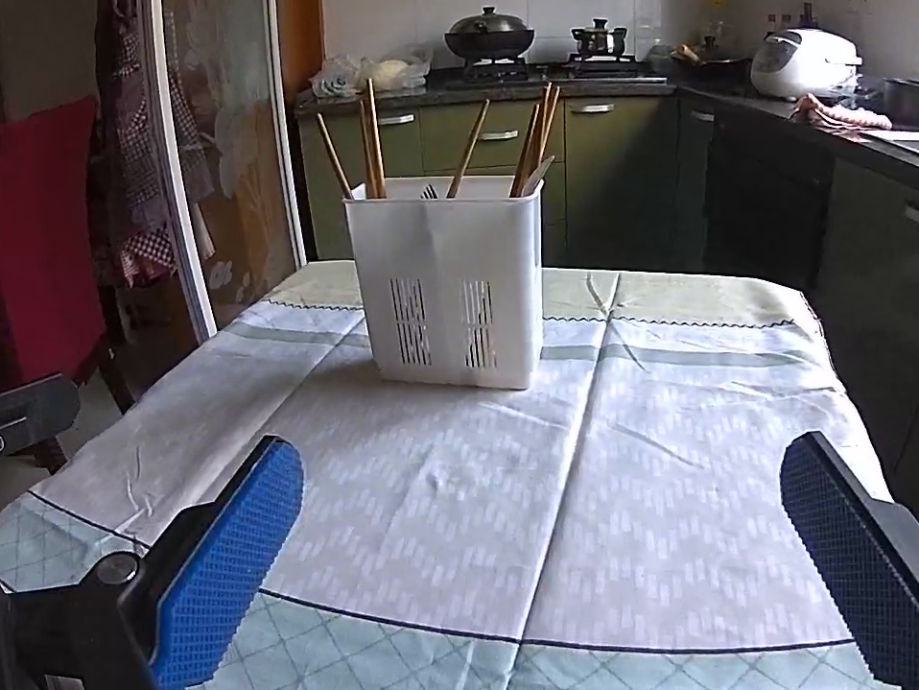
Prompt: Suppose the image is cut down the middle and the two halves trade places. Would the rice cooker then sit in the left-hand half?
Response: yes

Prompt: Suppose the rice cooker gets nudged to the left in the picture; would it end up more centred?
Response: yes

